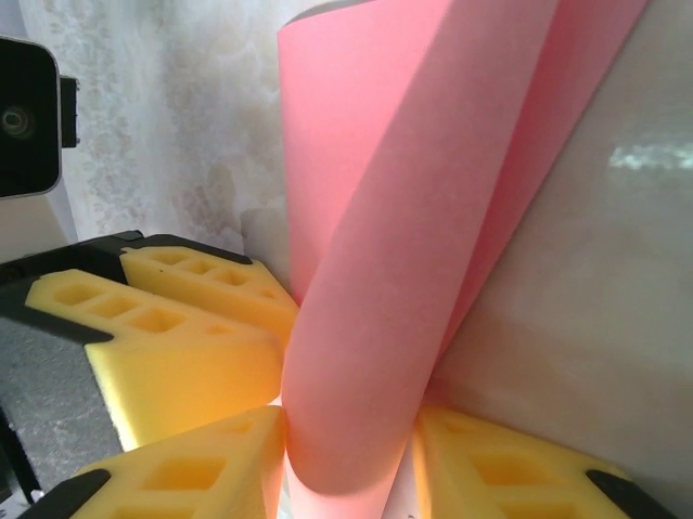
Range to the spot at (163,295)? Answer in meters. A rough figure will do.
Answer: 0.12 meters.
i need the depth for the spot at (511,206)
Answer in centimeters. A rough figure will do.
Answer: 7 centimeters.
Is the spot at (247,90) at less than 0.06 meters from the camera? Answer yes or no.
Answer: No.
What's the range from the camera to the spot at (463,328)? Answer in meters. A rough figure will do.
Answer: 0.08 meters.
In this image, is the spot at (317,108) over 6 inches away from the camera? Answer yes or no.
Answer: No.
